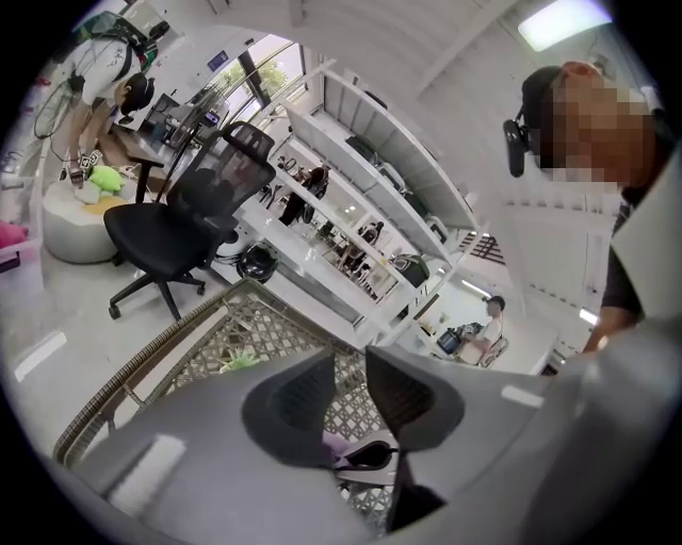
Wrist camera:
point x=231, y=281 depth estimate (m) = 1.1
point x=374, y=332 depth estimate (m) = 1.8
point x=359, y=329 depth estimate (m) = 1.9
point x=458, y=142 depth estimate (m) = 1.4
